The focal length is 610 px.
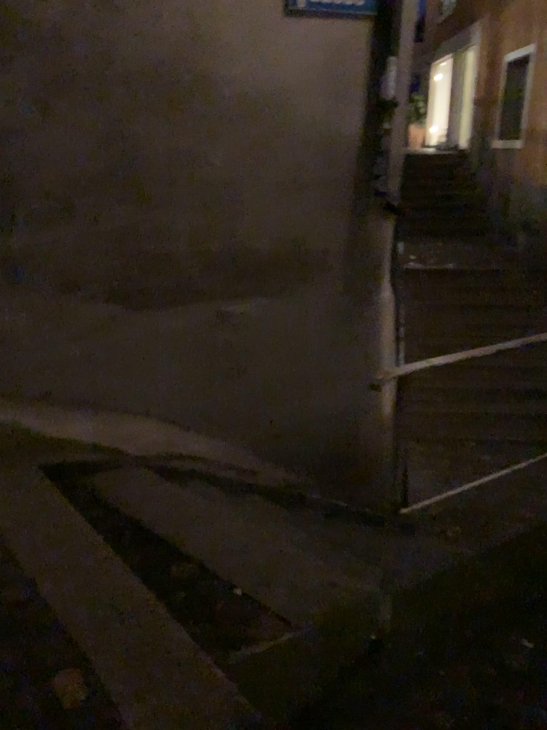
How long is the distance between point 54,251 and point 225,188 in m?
0.94

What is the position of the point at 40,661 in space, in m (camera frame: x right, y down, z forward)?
(-0.60, 0.79, 1.59)

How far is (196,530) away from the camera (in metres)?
2.43

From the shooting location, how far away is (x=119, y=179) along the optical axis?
3.06 metres

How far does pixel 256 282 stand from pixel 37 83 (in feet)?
4.76

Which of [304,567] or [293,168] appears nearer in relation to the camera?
[304,567]

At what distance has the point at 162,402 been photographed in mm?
3539

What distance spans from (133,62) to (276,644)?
259cm

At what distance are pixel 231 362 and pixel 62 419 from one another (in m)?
0.98

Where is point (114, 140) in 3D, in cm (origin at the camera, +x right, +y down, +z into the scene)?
(-78, -106, 299)

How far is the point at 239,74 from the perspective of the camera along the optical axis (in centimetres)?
304

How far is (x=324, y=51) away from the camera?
10.1ft

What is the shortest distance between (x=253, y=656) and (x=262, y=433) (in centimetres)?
203

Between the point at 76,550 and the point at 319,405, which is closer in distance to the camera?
the point at 76,550

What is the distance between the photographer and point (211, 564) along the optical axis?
2.23 metres

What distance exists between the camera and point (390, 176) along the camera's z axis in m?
3.43

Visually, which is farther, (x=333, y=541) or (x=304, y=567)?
(x=333, y=541)

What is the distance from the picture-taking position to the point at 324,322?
365 centimetres

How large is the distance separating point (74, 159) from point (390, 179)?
1.69m

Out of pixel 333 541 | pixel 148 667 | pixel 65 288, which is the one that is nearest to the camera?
pixel 148 667

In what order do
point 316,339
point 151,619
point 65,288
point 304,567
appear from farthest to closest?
1. point 316,339
2. point 65,288
3. point 304,567
4. point 151,619

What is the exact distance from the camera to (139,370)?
136 inches

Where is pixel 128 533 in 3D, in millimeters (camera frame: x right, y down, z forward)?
(-565, 691, 2398)
